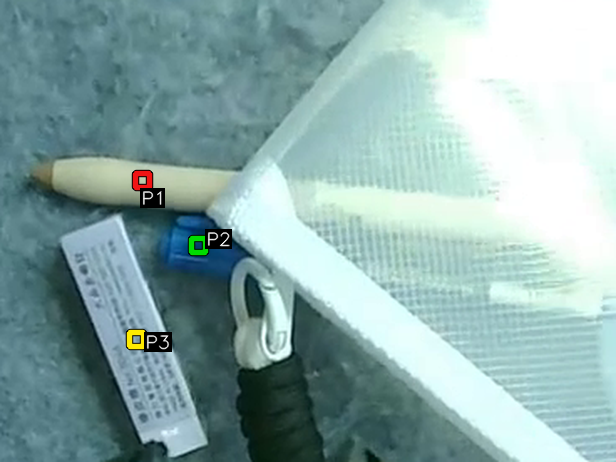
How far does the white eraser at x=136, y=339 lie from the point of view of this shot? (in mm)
179 mm
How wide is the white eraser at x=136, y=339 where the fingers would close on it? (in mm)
16 mm
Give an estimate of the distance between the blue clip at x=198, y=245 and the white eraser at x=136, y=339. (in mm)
27 mm
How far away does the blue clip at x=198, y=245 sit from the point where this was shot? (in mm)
181 mm
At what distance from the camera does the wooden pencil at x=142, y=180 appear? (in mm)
179 mm
